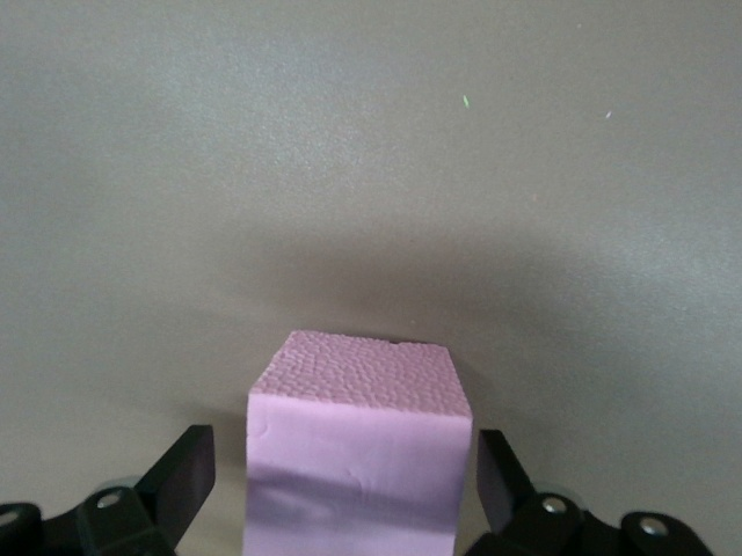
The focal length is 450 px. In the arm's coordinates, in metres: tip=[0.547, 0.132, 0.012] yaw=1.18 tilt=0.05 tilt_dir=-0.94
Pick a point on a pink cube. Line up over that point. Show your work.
Pink cube: pixel (361, 453)
Spot straight below the gripper: (346, 452)
Offset right in the picture ≈ 0.009 m
Offset up in the picture ≈ 0.021 m
Picture right, in the arm's axes = (cos(yaw), sin(yaw)) = (cos(1.18), sin(1.18)) = (0.381, 0.925)
Picture up, in the arm's axes = (-sin(yaw), cos(yaw)) = (-0.925, 0.381)
Move = offset right × picture right + offset up × picture up = 0.009 × (0.381, 0.925) + 0.021 × (-0.925, 0.381) = (-0.016, 0.016) m
Target = tip + move = (0.547, 0.132) + (-0.016, 0.016) = (0.531, 0.148) m
Distance to move = √((-0.016)² + 0.016²) = 0.023 m
Lined up already (within 0.02 m)? 0.023 ≥ 0.02, so no
